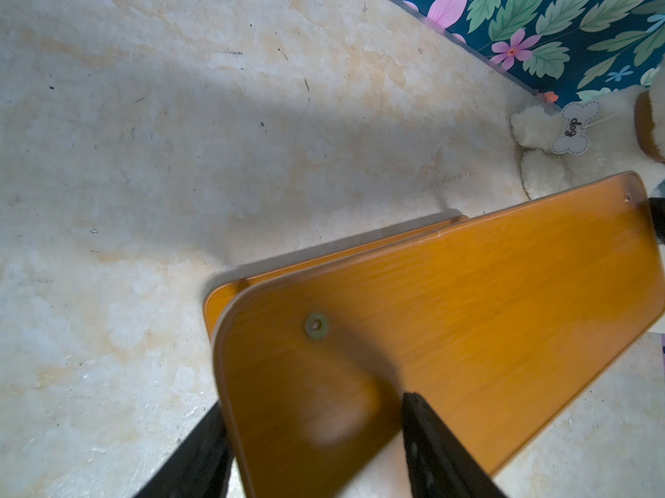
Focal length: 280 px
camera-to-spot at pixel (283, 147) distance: 0.24 metres
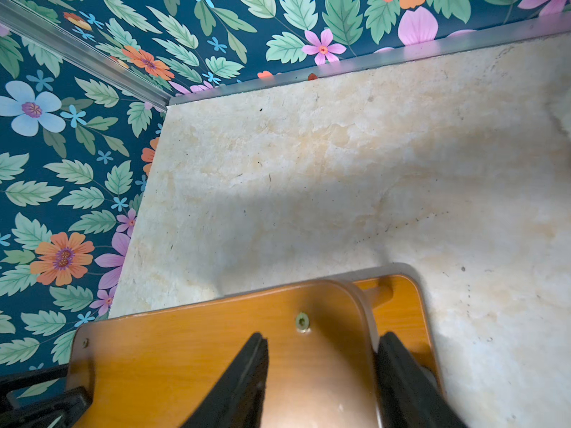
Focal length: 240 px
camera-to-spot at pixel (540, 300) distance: 0.16 metres
